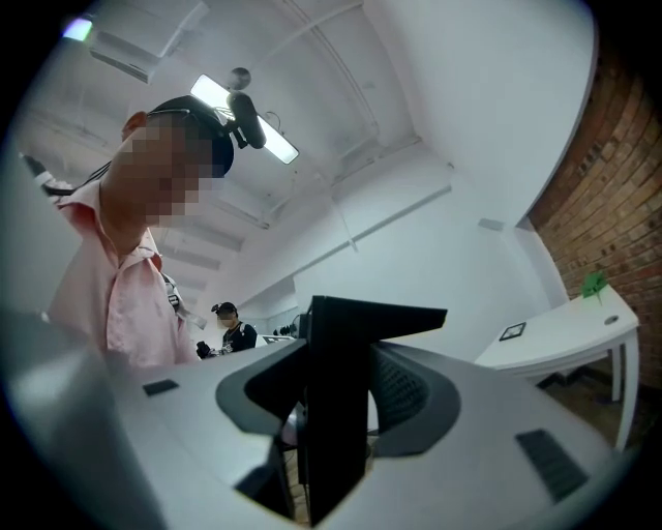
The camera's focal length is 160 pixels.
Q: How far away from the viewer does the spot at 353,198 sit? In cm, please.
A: 195.6 centimeters
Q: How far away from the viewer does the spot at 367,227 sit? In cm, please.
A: 172.5 centimeters
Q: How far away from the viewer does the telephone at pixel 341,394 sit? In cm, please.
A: 8.5 centimeters
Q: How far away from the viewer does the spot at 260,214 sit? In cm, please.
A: 257.7 centimeters
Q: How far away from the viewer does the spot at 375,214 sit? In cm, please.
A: 170.6 centimeters
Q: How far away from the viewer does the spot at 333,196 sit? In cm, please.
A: 217.0 centimeters
